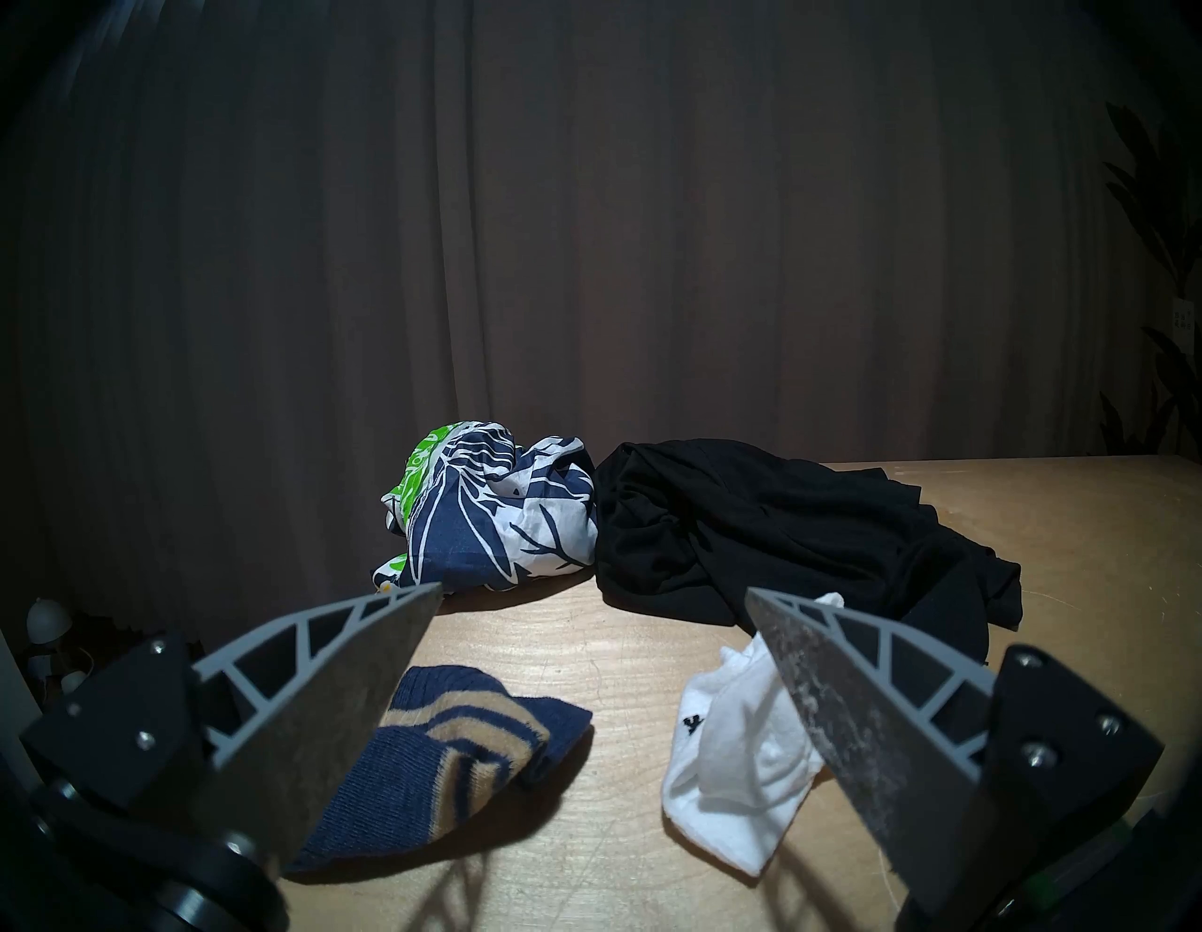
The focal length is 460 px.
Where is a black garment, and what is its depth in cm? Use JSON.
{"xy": [698, 519], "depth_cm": 29.7}
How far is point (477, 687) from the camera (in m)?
0.173
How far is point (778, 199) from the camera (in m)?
0.933
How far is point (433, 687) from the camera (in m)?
0.180
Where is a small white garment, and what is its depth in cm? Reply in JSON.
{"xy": [744, 765], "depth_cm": 14.2}
